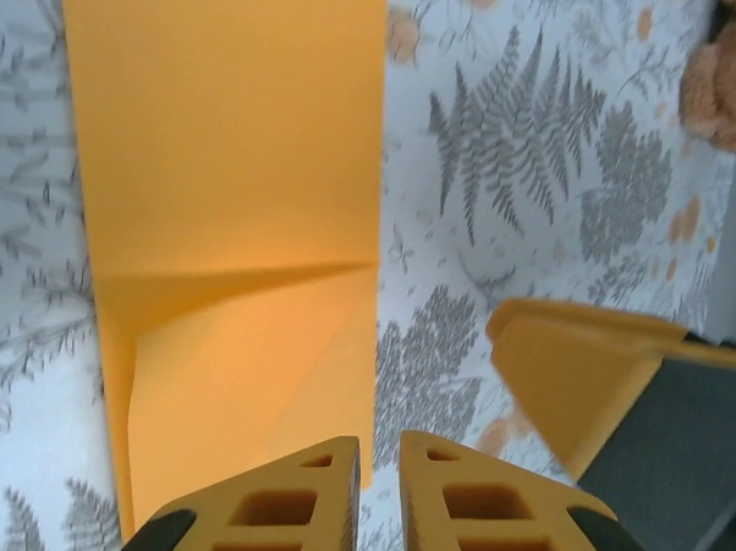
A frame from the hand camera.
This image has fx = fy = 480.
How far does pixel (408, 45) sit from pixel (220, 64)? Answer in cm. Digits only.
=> 7.6
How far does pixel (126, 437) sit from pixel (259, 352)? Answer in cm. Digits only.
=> 4.5
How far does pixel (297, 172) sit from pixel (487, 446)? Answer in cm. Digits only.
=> 19.1
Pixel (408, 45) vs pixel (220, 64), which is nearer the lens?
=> pixel (220, 64)
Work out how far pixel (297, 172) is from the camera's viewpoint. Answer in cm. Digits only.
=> 15.4
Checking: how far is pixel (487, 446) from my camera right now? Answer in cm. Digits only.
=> 26.6
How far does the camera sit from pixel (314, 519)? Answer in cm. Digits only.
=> 6.2
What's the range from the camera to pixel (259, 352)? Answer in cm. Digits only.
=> 15.7
